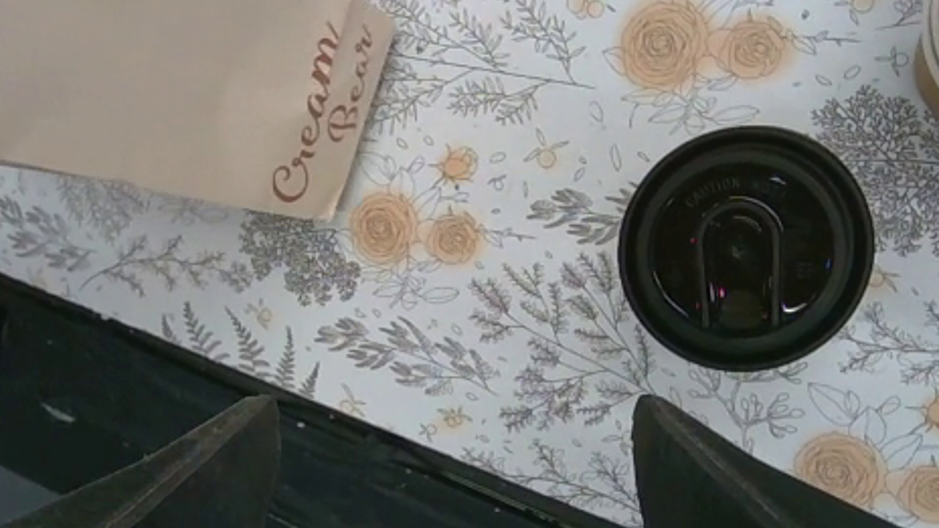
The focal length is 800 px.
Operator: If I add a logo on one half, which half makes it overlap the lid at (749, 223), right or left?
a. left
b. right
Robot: b
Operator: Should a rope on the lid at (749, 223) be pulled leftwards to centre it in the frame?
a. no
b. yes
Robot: b
